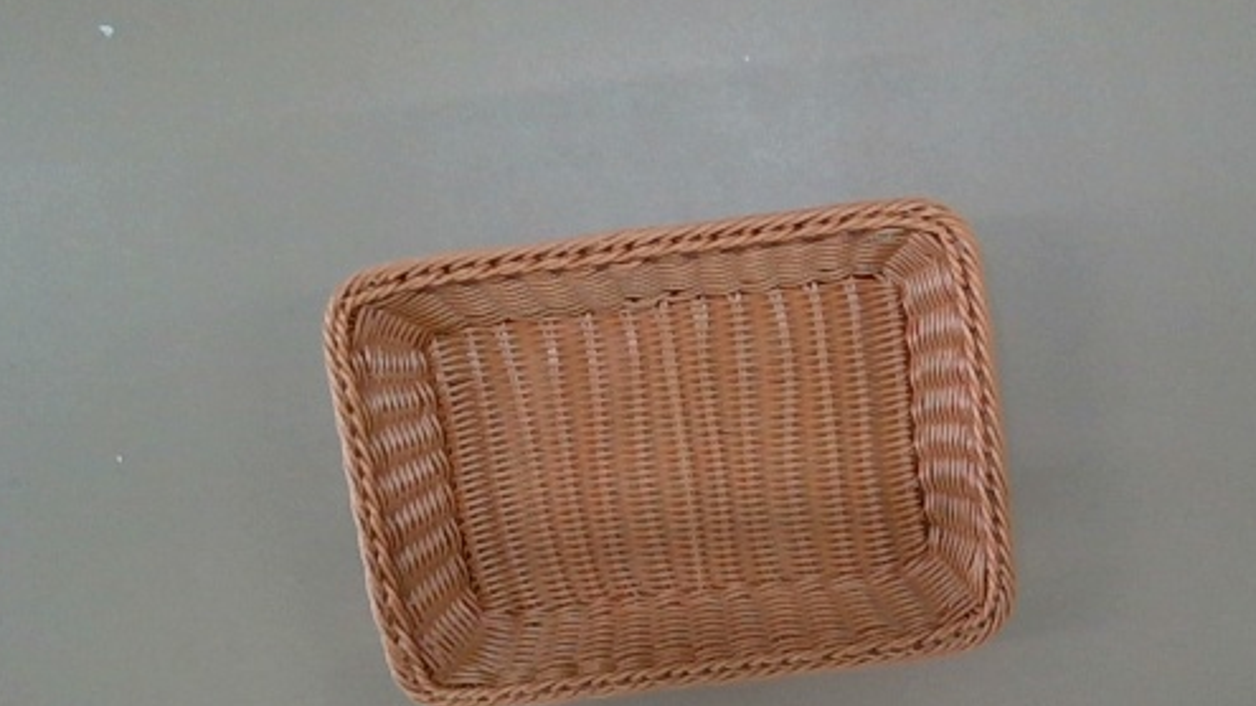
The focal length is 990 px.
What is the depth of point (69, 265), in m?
0.56
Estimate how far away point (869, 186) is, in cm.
55.5
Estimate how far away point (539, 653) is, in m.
0.55
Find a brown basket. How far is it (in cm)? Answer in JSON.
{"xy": [686, 455], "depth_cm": 56.8}
